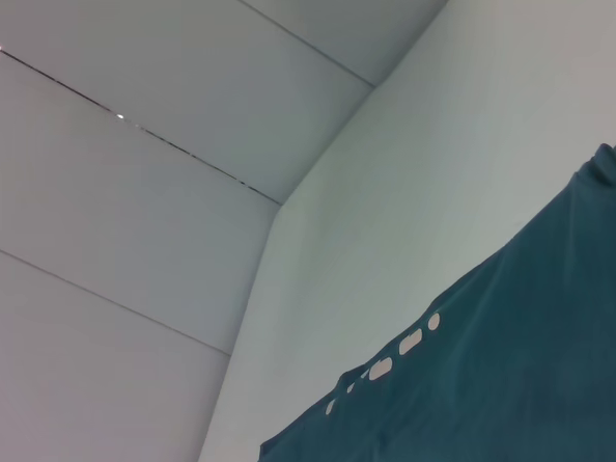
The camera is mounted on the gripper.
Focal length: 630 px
Measured in 3D, the distance from point (361, 46) to the shirt near (501, 396) is 79 centimeters.
The camera is separated from the shirt near (501, 396) by 37 centimeters.
In the real scene, point (613, 235) and point (102, 79) are separated by 103 centimeters, point to point.
The range from the camera to point (569, 43) is 54 centimeters.
The depth at point (102, 79) is 117 centimeters.
Straight-line distance, point (35, 65) to point (183, 208): 36 centimeters.
